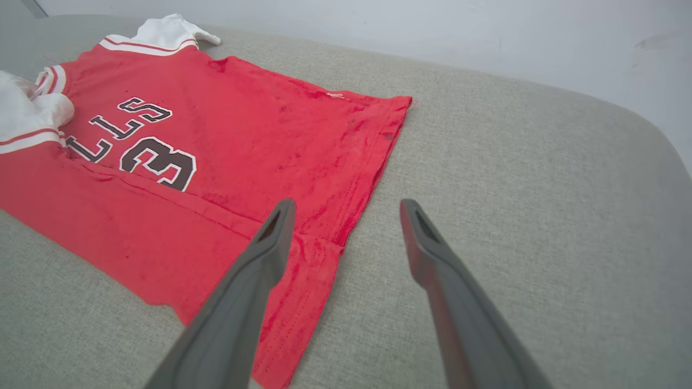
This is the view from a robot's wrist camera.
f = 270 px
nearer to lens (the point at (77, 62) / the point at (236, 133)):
The point at (236, 133)
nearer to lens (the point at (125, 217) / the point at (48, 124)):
The point at (125, 217)
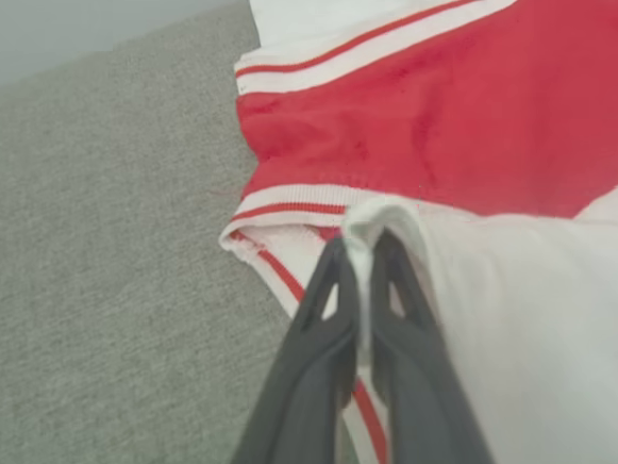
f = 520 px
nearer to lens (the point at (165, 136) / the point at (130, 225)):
The point at (130, 225)
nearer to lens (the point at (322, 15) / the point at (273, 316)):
The point at (273, 316)
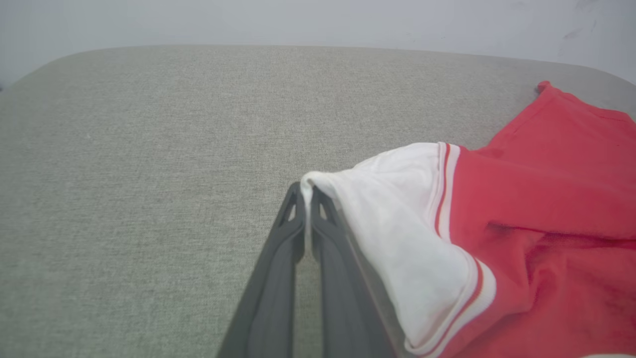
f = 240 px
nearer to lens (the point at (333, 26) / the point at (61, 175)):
The point at (61, 175)
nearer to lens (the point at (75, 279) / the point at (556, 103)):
The point at (75, 279)
